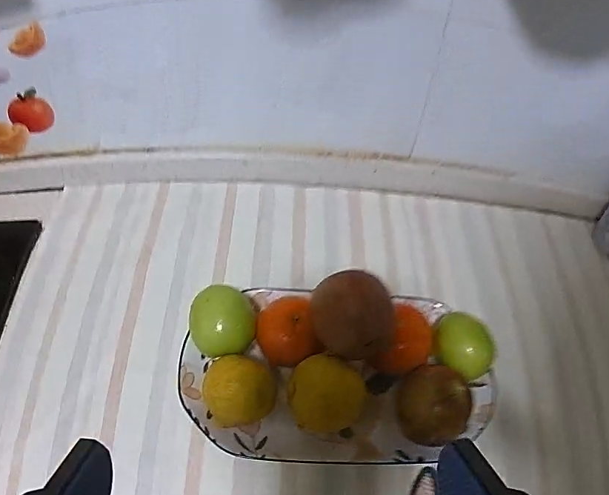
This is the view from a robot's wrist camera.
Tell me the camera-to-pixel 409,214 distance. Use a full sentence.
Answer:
The camera is separated from pixel 409,214 by 53.6cm.
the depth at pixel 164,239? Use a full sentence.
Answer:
Pixel 164,239 is at a depth of 48.6cm.
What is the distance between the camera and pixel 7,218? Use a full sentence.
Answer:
The range from the camera to pixel 7,218 is 49.5cm.
